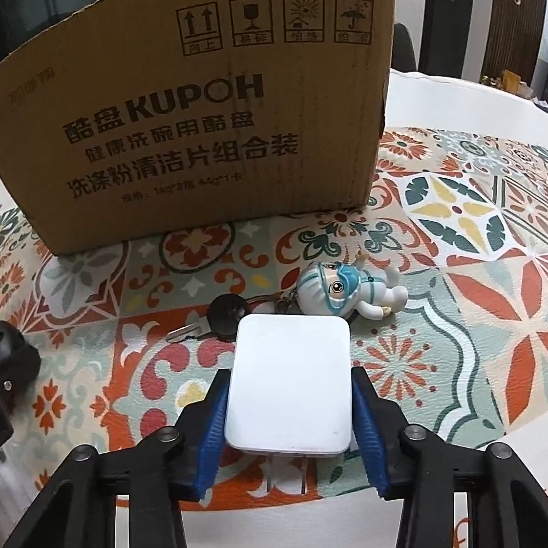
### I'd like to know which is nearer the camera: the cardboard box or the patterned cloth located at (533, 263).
cardboard box

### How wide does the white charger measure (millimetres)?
43

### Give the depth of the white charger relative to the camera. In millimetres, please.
102

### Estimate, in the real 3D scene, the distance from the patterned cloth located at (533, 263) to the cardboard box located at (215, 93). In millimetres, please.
220

